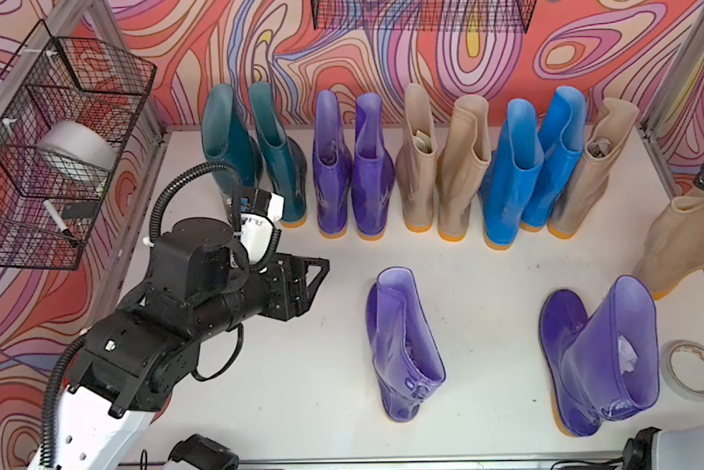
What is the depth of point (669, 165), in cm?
121.5
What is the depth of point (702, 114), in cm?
108.2
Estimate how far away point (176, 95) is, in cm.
119.1
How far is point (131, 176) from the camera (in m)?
1.17
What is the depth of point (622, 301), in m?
0.69
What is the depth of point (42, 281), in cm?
85.9
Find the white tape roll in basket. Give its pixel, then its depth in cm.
(71, 139), 75.6 cm
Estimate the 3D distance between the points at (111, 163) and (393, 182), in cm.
56.0
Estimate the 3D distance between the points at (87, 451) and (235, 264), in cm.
23.9
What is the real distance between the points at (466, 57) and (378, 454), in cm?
79.0
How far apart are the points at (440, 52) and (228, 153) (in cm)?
52.7
